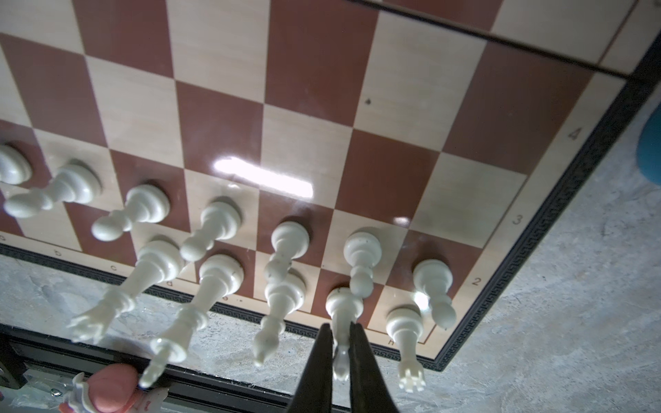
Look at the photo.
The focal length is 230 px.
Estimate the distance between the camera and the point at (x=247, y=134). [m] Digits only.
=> 0.084
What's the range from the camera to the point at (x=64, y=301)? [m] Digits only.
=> 0.169
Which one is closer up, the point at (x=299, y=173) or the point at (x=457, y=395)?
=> point at (x=299, y=173)
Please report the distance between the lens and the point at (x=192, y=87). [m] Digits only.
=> 0.079
